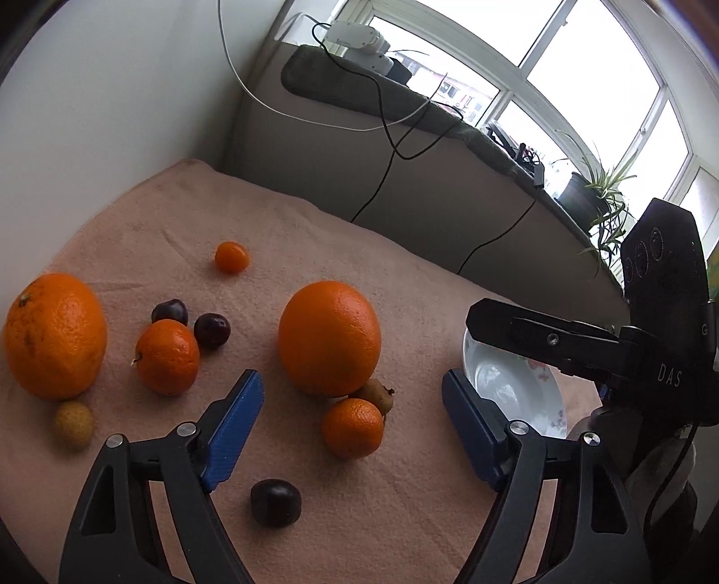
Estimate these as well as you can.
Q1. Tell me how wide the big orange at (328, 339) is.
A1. 6.1 cm.

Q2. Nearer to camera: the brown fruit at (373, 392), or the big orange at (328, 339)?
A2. The big orange.

